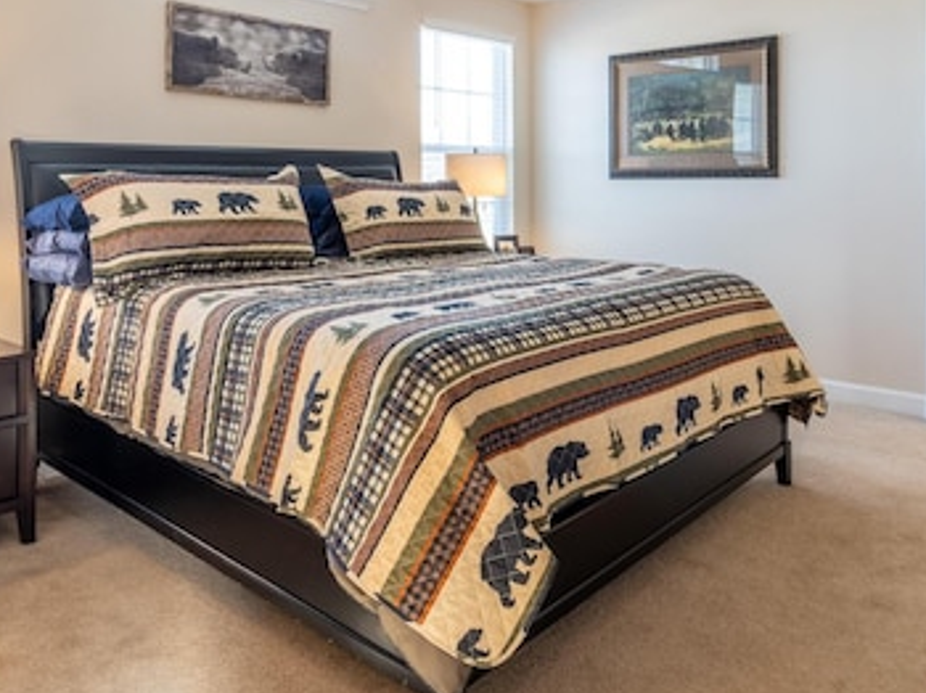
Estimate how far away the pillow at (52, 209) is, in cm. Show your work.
Endpoints: (23, 220), (88, 220)
Physical size ≈ 23.3 cm
Size in pixels = 88 - 23 = 65 px
Focal length ≈ 820 px
Depth = focal length * physical size / size in pixels = 820 * 23.3 / 65 = 293.9 cm
